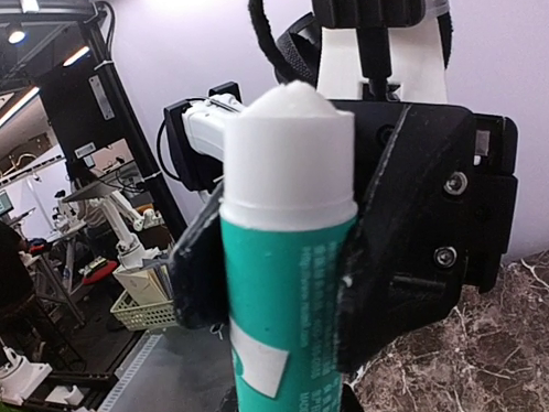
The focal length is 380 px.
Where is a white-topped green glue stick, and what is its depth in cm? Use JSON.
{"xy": [289, 207], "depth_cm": 5.3}
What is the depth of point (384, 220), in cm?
6.3
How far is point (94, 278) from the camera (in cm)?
261.1
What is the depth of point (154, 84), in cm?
67.3
